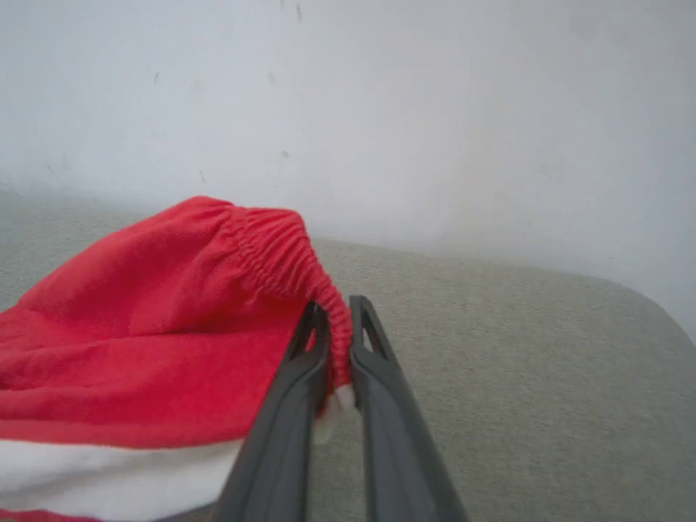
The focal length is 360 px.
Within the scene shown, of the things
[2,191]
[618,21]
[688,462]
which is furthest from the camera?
[2,191]

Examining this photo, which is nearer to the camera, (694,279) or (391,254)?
(391,254)

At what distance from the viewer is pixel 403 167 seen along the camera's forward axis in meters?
0.434

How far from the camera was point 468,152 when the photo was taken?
0.406m

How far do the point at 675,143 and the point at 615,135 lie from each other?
61 mm

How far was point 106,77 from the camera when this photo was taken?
0.422m

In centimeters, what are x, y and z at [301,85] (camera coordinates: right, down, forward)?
(-5.1, -19.1, 38.9)

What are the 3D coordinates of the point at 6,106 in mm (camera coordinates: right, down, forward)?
(-484, -218, 475)

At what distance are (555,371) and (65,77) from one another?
2.049 ft

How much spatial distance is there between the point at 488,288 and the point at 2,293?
0.434m

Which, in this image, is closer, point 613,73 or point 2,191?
point 613,73

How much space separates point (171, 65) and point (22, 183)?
1.289 ft

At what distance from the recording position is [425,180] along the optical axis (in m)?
0.439

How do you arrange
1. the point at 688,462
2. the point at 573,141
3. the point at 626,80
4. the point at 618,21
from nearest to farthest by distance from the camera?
the point at 688,462 < the point at 618,21 < the point at 626,80 < the point at 573,141

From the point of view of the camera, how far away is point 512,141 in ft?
1.280

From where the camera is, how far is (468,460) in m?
0.218

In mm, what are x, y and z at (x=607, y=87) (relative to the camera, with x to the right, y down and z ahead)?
(248, -166, 339)

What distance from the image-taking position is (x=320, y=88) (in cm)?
38.8

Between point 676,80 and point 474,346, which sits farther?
point 676,80

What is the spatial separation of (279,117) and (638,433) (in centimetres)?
43.9

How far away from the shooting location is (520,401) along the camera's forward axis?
25.4 cm

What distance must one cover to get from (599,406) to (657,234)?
292 millimetres

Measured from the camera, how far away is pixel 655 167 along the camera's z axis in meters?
0.380
